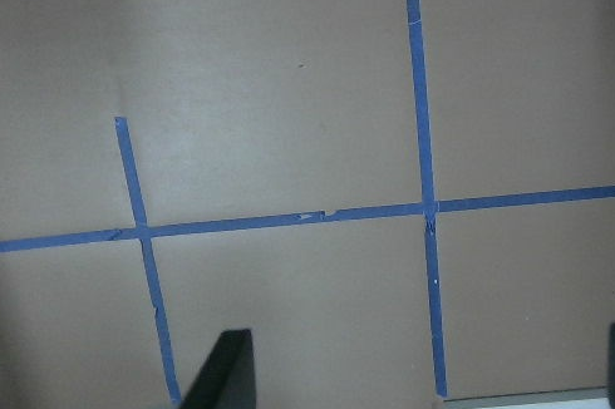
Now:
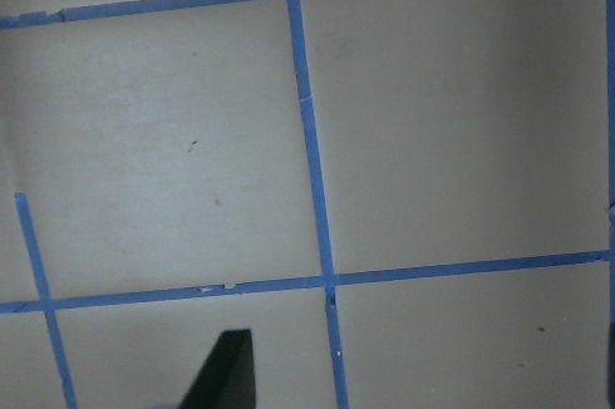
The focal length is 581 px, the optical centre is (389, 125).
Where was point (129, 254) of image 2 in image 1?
[229, 180]
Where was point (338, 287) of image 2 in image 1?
[438, 215]
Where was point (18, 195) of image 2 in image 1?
[118, 119]
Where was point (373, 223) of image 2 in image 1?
[475, 150]
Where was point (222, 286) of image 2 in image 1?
[322, 213]
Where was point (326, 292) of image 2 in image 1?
[426, 220]
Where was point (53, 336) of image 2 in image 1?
[147, 265]
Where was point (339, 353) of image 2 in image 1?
[436, 281]
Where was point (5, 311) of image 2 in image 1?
[100, 239]
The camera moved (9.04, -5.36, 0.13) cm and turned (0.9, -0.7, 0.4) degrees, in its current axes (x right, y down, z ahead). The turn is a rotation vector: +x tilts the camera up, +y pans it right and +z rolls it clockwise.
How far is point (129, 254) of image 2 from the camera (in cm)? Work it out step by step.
In image 1: (229, 180)
Lens distortion: small
Without the rotation = (229, 180) rotated by (-0.9, 0.7, -0.4) degrees = (237, 190)
Shift in x = 237 - 129 = 108 px
Pixels from centre = 237 - 389 = -152 px
Depth = (focal length × move right - pixels from centre × move ahead) / shift = (581 × 9.04 - (-152) × 0.13) / 108 = (5252.24 - (-19.76)) / 108 = 5272 / 108 = 48.8 cm
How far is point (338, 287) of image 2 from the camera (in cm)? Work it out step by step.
In image 1: (438, 215)
Lens distortion: small
Without the rotation = (438, 215) rotated by (-0.9, 0.7, -0.4) degrees = (446, 224)
Shift in x = 446 - 338 = 108 px
Pixels from centre = 446 - 389 = 57 px
Depth = (focal length × move right - pixels from centre × move ahead) / shift = (581 × 9.04 - 57 × 0.13) / 108 = (5252.24 - 7.41) / 108 = 5244.83 / 108 = 48.6 cm
